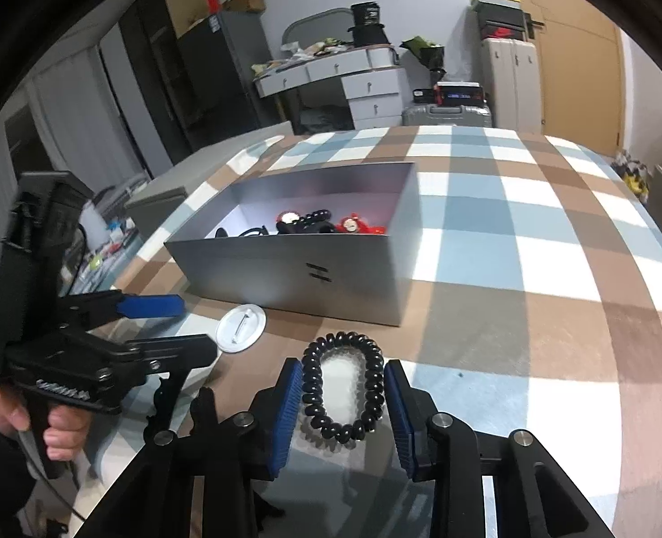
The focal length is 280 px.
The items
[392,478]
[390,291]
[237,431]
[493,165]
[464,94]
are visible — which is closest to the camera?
[237,431]

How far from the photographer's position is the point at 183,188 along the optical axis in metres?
0.440

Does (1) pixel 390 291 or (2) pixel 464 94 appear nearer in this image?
(1) pixel 390 291

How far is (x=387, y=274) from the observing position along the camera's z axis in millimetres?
132

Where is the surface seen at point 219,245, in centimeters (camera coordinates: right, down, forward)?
(-7.1, -1.6, 16.7)

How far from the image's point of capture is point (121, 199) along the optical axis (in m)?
1.292

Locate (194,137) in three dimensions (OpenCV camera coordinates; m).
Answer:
(-1.272, -1.248, 2.144)

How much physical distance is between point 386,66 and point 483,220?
5.259 feet

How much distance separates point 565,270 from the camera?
0.148 metres

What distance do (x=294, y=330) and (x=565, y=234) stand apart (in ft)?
0.777

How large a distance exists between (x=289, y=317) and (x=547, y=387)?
16.6 cm

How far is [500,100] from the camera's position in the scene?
1.079 meters

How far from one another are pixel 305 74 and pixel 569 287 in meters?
1.835

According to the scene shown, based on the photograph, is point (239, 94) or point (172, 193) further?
point (239, 94)

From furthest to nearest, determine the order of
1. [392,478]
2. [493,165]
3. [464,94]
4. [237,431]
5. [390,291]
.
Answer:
[464,94]
[493,165]
[390,291]
[392,478]
[237,431]

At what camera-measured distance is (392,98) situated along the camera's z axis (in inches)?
54.94

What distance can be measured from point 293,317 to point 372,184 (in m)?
0.115

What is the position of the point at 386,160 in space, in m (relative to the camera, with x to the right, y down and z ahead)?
(0.078, -0.157, 0.369)

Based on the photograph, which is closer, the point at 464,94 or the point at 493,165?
the point at 493,165

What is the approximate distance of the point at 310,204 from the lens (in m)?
0.239

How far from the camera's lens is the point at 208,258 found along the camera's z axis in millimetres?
182

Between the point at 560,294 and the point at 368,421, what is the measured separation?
0.148 m

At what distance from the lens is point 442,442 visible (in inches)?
2.38
